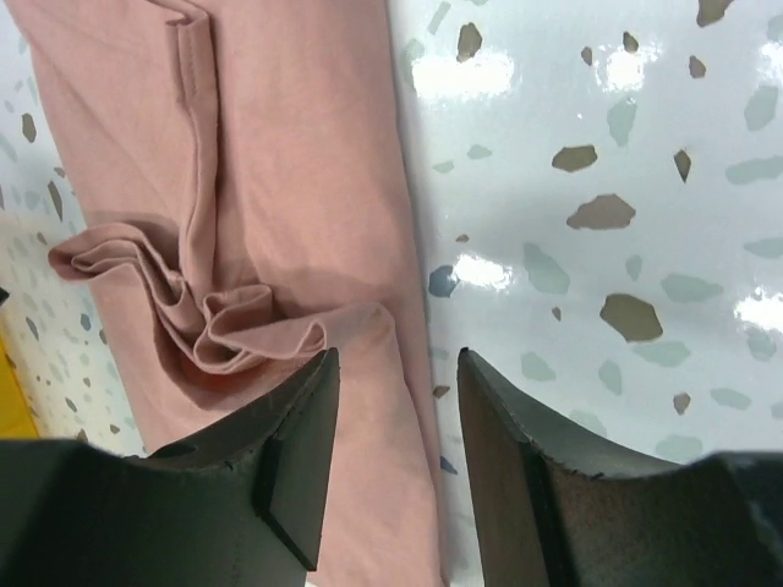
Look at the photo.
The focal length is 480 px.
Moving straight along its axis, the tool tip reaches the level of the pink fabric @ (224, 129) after 4.0 inches.
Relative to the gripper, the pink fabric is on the left.
